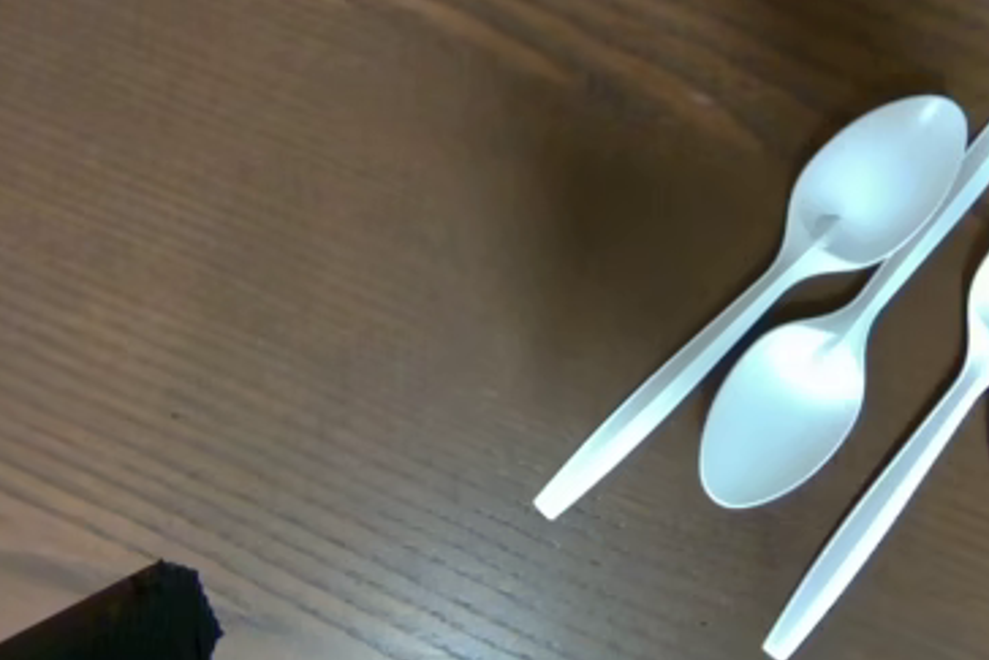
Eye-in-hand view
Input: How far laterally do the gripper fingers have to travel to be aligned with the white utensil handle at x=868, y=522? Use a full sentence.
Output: The lateral move that lines the hand up with the white utensil handle at x=868, y=522 is 7.5 centimetres right.
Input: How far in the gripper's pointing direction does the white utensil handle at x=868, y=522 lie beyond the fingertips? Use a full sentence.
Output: Ignoring sideways offset, the white utensil handle at x=868, y=522 is ahead of the fingertips along the tool axis by 13.1 centimetres.
